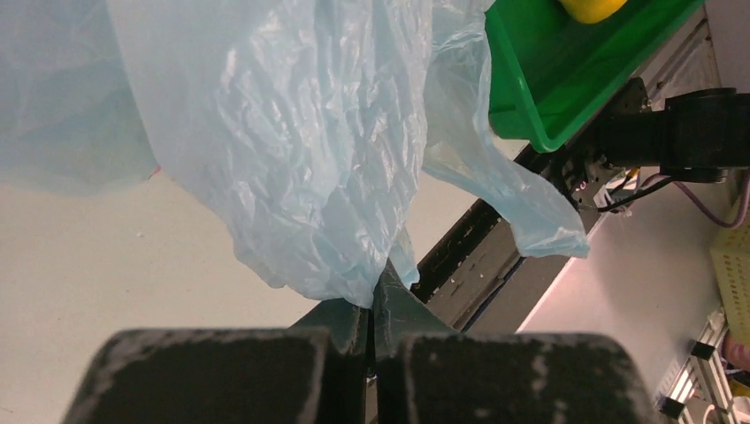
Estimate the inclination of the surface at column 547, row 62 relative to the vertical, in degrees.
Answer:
90
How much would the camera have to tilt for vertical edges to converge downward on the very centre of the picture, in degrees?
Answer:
29
